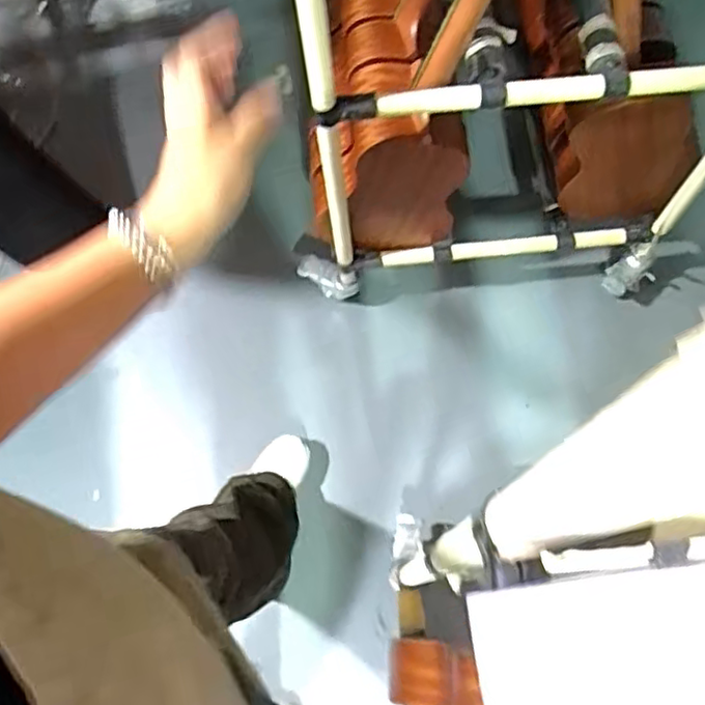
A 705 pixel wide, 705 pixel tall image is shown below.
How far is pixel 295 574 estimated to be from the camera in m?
1.191

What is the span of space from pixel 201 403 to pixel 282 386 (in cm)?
16.1

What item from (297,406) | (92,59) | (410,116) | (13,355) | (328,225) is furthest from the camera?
(92,59)

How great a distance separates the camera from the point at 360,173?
0.992 meters

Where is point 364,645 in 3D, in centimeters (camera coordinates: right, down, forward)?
(2.1, 50.4, 116.0)

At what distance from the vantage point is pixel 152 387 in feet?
4.305

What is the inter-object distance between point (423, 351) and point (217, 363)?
0.403m

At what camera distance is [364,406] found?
1.313 m

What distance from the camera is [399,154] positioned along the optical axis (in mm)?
957

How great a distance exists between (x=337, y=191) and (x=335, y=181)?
0.020 meters

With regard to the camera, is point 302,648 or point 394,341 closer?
point 302,648

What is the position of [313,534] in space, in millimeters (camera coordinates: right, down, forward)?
(-70, 328, 1216)

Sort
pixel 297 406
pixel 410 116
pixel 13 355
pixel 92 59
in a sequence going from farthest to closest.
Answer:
1. pixel 92 59
2. pixel 297 406
3. pixel 410 116
4. pixel 13 355

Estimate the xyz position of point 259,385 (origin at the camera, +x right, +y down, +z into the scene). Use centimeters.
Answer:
(-18.1, 6.4, 131.6)

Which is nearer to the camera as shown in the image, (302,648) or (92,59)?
(302,648)

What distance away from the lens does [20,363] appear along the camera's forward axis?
0.355m

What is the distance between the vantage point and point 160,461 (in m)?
1.294

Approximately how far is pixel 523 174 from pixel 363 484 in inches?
31.98

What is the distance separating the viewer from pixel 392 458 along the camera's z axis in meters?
1.285

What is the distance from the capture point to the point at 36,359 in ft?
1.180

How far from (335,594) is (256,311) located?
1.789ft

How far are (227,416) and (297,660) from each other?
458 millimetres

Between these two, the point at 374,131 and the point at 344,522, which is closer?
the point at 374,131
